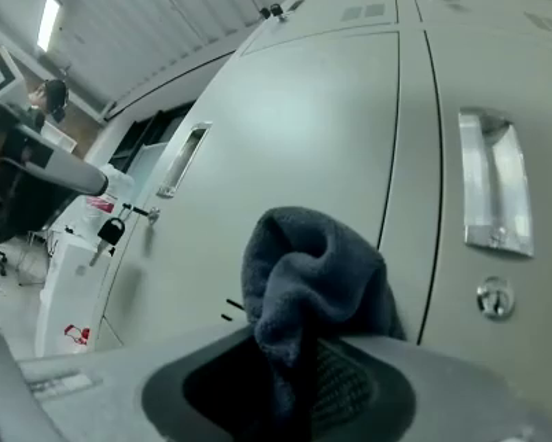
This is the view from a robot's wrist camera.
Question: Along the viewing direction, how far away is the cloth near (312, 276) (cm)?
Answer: about 9.0 cm

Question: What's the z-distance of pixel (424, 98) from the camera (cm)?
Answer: about 12.7 cm

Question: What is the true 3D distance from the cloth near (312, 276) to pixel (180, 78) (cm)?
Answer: about 269.9 cm

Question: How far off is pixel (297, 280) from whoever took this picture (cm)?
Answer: about 9.2 cm

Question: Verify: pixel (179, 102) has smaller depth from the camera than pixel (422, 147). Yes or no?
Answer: no

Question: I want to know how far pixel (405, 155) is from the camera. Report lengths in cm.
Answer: about 12.0 cm

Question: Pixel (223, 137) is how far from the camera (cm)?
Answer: about 21.7 cm

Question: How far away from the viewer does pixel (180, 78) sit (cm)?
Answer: about 195.0 cm

